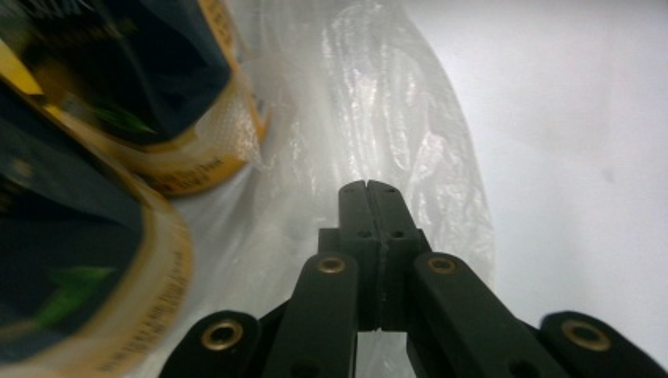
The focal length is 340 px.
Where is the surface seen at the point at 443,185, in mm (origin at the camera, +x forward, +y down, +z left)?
(107, -1, -34)

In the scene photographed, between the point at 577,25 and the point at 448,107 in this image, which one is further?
the point at 577,25

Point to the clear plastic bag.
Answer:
(378, 118)

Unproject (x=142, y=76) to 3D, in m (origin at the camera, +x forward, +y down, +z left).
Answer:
(0.078, -0.026, 0.044)

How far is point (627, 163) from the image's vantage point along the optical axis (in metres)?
0.131

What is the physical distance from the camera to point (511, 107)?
0.143 meters

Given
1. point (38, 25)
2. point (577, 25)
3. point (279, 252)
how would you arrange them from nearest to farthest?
point (38, 25) → point (279, 252) → point (577, 25)

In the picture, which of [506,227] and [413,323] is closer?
[413,323]

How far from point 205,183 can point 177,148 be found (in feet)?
0.062

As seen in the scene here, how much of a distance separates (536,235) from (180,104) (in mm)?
119

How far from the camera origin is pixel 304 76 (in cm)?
12.7

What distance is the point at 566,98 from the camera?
5.75 inches

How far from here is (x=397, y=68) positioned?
138 millimetres

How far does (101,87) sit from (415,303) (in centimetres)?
8.5

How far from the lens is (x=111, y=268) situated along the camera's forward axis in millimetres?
71

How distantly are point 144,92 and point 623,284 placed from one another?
15.1 centimetres

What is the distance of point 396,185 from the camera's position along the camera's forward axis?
10.7 centimetres

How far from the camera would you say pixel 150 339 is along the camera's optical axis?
0.086 metres
